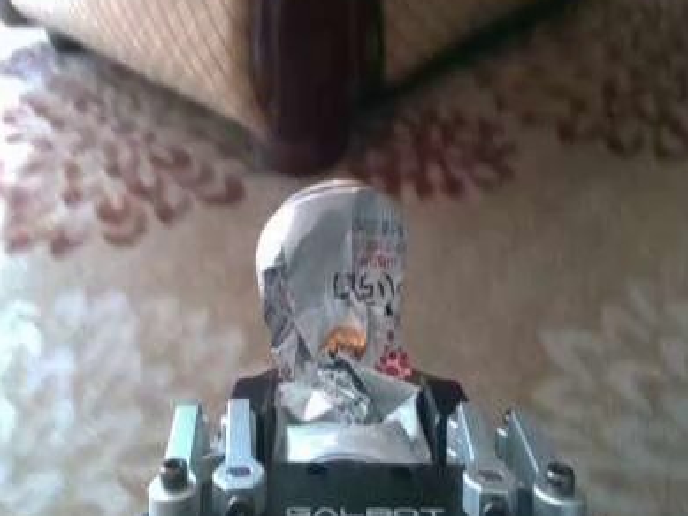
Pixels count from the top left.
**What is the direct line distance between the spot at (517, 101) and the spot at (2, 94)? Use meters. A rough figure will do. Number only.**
0.87

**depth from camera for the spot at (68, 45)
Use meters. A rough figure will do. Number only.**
1.14

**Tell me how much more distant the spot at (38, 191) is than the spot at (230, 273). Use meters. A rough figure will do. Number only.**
0.15

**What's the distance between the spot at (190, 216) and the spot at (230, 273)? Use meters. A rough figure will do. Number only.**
0.11

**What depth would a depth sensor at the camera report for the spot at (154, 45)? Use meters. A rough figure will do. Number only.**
0.71

